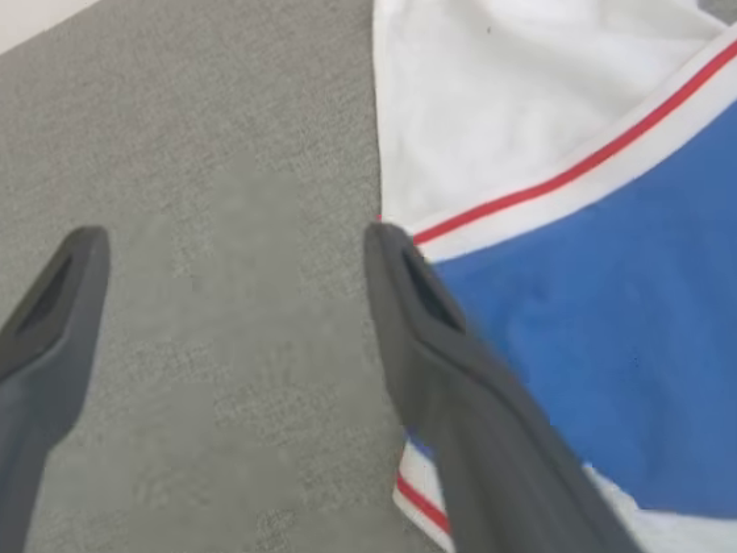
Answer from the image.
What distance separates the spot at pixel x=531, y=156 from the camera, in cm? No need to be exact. 26cm
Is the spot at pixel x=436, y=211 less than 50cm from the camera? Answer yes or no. Yes
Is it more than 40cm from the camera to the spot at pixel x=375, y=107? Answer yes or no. No
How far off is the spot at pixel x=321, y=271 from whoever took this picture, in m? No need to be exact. 0.26m
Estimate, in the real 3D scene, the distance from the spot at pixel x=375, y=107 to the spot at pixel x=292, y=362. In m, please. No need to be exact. 0.11m
